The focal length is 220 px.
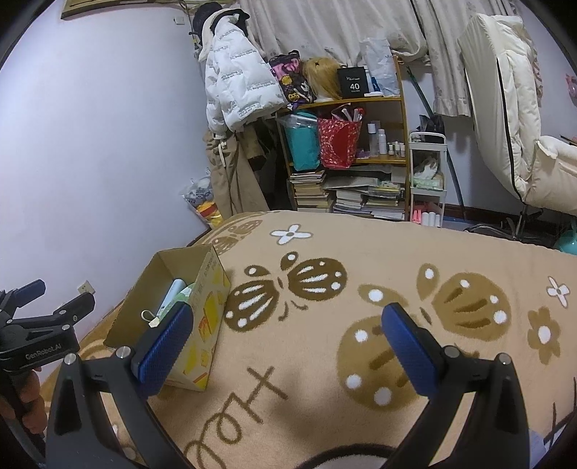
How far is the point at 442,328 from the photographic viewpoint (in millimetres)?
264

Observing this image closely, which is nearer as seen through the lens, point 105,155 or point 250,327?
point 250,327

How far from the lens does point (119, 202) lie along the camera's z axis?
38.27 inches

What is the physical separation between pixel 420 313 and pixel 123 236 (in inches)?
53.60

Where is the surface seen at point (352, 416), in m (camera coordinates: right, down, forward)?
(0.080, 0.223, 0.199)

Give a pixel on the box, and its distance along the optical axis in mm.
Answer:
[212,289], 363 mm

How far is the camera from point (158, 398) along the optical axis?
0.238 m

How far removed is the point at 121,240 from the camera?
3.308ft

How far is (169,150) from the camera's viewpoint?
3.883ft

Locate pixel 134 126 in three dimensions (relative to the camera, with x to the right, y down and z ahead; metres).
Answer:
(-0.890, -0.632, 0.955)

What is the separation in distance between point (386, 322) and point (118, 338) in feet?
1.250

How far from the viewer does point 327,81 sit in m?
0.951

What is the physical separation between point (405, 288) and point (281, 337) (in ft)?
0.764

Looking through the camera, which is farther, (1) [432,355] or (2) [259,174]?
(2) [259,174]

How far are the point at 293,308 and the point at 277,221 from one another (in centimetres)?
33.0

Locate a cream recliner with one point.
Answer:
[513, 125]

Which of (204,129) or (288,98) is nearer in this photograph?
(288,98)

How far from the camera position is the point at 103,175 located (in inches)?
34.11

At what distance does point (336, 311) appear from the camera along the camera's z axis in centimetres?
35.1
